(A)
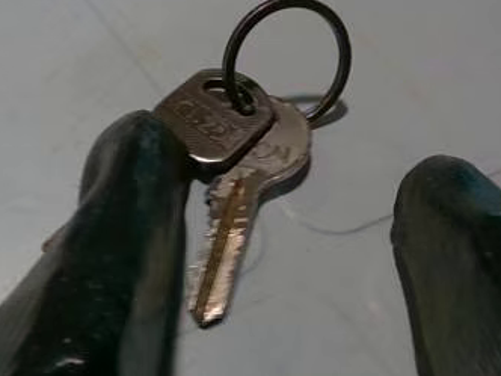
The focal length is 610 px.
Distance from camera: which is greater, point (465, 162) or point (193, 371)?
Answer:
point (465, 162)
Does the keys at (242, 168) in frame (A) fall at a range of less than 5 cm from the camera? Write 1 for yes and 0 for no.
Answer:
0
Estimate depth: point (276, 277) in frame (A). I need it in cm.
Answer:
9.7
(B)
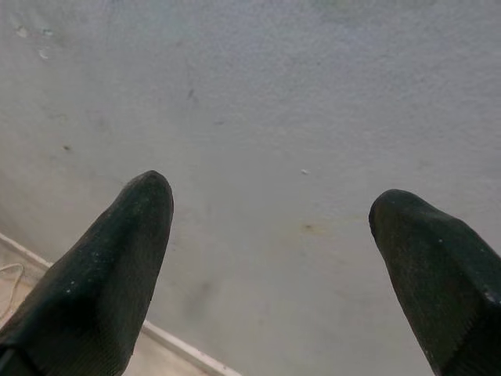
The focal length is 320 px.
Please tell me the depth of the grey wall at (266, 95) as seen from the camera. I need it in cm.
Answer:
21.2
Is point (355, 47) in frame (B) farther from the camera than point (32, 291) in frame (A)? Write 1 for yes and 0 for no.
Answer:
1
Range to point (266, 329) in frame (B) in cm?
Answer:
44.5
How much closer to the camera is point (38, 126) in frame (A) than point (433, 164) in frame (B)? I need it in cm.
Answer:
8.0
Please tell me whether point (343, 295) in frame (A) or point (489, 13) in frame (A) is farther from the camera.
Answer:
point (489, 13) in frame (A)
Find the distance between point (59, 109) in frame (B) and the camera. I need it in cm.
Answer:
35.2
